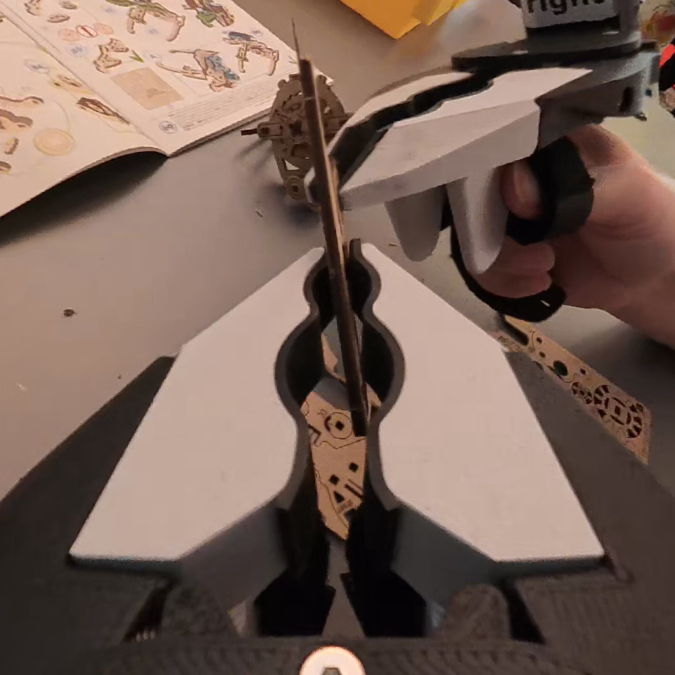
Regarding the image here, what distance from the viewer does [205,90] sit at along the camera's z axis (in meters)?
0.305

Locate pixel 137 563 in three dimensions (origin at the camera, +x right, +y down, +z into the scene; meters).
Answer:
(-0.023, 0.026, 0.067)

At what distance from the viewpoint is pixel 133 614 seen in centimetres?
6.2

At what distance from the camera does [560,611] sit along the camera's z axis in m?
0.061

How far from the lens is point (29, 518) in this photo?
0.072m

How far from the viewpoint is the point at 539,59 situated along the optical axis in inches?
7.57

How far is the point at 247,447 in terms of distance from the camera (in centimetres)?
8.0

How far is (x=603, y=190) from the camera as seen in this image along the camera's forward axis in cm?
21.2

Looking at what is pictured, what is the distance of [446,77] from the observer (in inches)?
7.82

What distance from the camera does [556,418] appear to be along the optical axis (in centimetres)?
8.3
